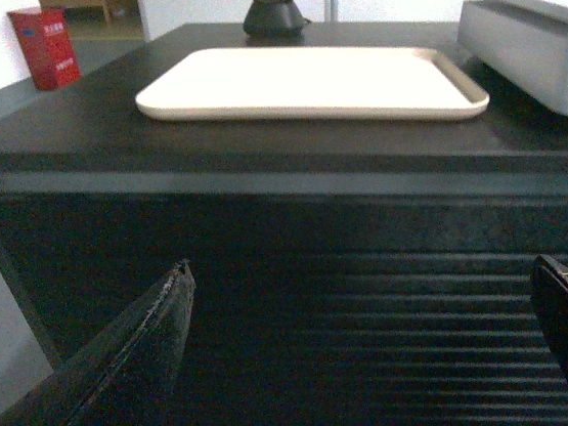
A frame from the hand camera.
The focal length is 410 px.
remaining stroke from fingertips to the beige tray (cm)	31.9
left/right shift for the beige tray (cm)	9.9 right
